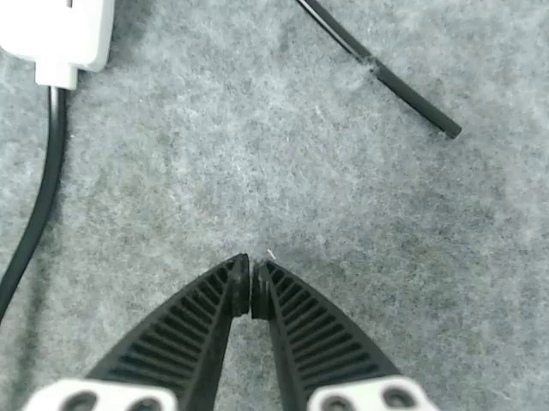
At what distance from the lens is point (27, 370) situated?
0.12 metres

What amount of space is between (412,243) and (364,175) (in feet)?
0.10

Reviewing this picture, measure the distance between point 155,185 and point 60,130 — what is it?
3.6 cm

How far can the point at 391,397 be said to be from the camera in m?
0.07

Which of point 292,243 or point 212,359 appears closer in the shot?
point 212,359

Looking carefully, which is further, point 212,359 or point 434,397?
point 434,397

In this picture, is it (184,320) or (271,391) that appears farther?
(271,391)

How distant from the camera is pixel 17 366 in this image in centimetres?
12.3

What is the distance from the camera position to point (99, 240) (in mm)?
129

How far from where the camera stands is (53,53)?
0.432ft

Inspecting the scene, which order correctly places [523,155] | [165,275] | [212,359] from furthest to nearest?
1. [523,155]
2. [165,275]
3. [212,359]

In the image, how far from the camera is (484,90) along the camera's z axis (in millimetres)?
153

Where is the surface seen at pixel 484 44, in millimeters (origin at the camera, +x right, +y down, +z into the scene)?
(80, -64, 155)

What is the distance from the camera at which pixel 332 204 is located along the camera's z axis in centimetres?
14.1

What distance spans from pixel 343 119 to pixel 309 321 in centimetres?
7.8

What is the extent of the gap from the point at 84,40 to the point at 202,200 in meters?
0.07

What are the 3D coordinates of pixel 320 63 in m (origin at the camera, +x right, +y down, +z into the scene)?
(0.014, -0.053, 0.145)

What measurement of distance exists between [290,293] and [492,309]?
86 millimetres

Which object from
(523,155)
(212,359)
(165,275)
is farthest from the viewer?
(523,155)

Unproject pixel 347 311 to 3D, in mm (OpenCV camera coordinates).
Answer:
(23, 38, 140)

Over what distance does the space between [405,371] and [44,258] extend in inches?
5.13

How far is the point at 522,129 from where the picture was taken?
15.4 centimetres

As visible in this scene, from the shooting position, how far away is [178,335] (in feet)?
0.29
